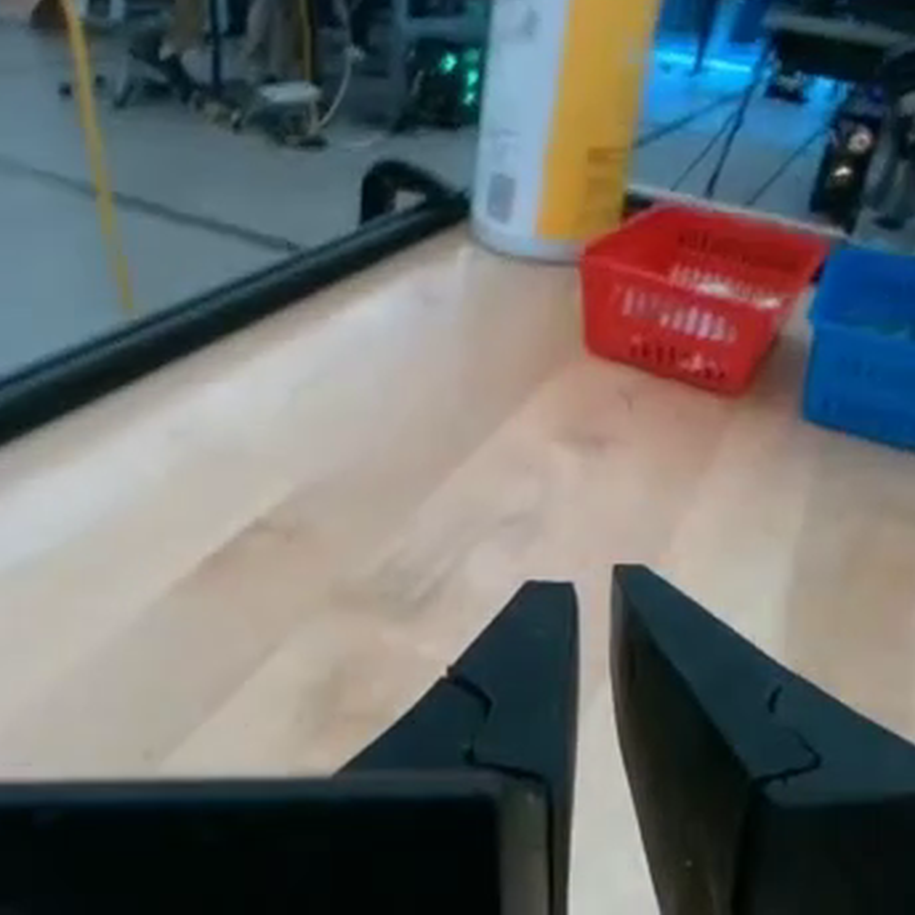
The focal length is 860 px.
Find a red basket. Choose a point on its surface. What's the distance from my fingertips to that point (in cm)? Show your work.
Where the fingertips would meet: at (587, 598), depth: about 11.0 cm
Red basket: at (698, 301), depth: about 43.6 cm
Forward = object depth - fingertip depth = 43.6 - 11.0 = 32.6 cm
Right of the fingertips: about 8.6 cm
Down from the fingertips: about -9.3 cm
Straight-line distance = sqrt(forward^2 + right^2 + down^2) = sqrt(32.6^2 + 8.6^2 + (-9.3)^2) = 35.0 cm
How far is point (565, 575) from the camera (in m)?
0.32
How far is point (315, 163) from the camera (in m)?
3.28
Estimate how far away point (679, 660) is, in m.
0.08
